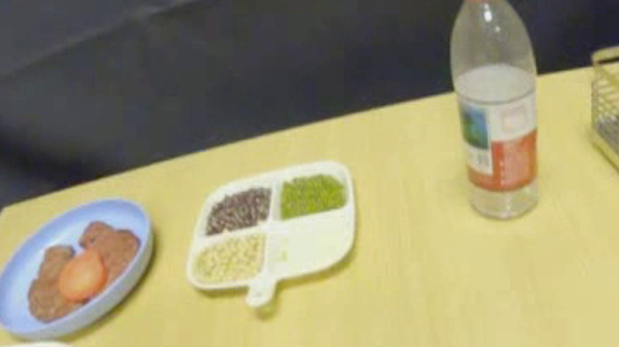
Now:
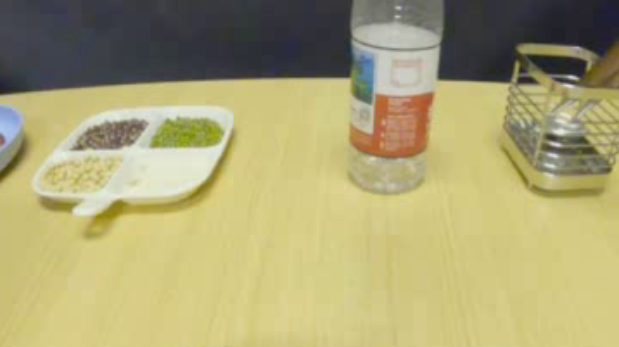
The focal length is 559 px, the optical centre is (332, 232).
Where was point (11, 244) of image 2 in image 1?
[192, 339]
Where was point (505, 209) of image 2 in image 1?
[615, 210]
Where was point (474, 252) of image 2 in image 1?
[605, 264]
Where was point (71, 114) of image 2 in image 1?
[188, 195]
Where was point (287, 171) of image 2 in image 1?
[416, 215]
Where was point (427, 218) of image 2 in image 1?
[556, 237]
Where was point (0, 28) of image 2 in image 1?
[71, 112]
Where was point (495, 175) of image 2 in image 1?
[596, 176]
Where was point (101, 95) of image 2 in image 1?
[203, 166]
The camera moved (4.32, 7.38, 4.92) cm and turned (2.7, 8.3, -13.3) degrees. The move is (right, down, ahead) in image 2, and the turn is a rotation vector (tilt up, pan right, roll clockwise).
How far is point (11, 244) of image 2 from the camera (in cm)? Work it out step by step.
Same point in image 1: (192, 339)
Lens distortion: too large to triangulate
Estimated depth ≈ 38.1 cm
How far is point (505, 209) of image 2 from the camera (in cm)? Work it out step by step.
Same point in image 1: (615, 210)
Lens distortion: too large to triangulate
Estimated depth ≈ 41.9 cm
